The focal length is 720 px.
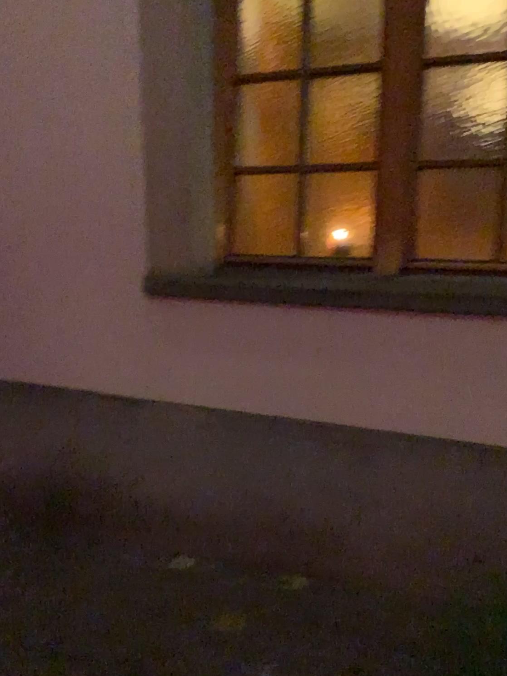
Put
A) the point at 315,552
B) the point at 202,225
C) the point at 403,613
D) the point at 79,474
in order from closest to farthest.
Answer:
the point at 403,613 → the point at 315,552 → the point at 202,225 → the point at 79,474

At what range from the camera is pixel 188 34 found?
104 inches

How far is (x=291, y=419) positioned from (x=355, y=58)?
1.25 m

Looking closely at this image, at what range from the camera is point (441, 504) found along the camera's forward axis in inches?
90.9

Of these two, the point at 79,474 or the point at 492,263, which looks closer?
the point at 492,263

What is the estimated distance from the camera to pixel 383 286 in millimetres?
2378

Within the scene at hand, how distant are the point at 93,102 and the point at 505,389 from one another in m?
1.79

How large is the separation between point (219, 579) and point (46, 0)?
2.23 meters

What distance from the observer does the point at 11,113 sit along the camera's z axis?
2892 mm

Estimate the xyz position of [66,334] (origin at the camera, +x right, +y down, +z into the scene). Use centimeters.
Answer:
(-76, -1, 294)

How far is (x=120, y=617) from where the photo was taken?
236 centimetres

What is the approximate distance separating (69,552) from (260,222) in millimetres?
1500

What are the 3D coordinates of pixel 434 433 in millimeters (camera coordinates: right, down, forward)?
(577, 305, 2304)

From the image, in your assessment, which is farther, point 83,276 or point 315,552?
point 83,276

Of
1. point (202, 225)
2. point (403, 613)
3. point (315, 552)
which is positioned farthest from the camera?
point (202, 225)

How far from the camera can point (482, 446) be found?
2.23m

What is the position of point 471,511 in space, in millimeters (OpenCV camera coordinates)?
(686, 547, 2264)

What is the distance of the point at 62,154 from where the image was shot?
9.24ft

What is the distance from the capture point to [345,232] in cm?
258

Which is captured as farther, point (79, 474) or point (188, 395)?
point (79, 474)

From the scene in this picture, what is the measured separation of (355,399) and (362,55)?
1.16 metres

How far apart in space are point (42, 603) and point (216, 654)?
2.35 feet

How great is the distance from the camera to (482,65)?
2.34 meters
